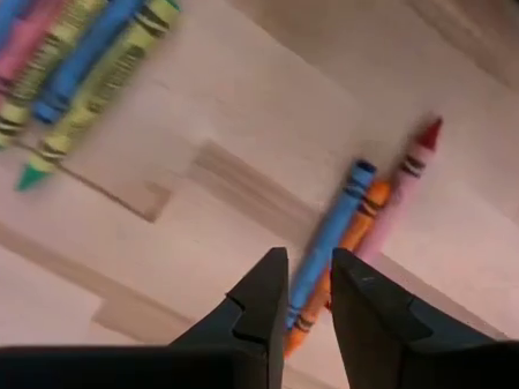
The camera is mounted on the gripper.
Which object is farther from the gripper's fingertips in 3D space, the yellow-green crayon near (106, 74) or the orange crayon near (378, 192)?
The yellow-green crayon.

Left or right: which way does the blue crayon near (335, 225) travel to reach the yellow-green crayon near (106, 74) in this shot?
Left.

